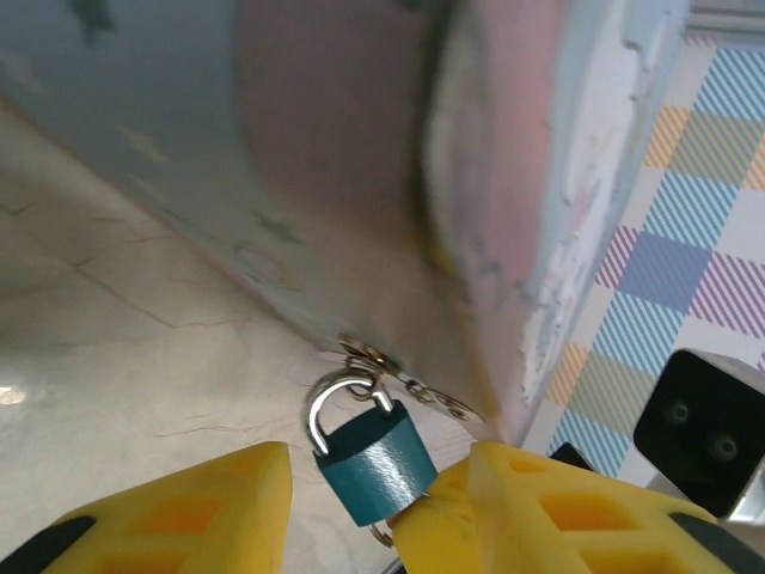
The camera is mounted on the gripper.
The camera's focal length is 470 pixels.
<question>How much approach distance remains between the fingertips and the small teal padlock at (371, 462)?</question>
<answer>For the fingertips to be even with the small teal padlock at (371, 462), the arm must advance 12 mm.</answer>
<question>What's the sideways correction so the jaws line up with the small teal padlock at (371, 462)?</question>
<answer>To line the gripper up with the small teal padlock at (371, 462), it needs to move 2 mm left.</answer>
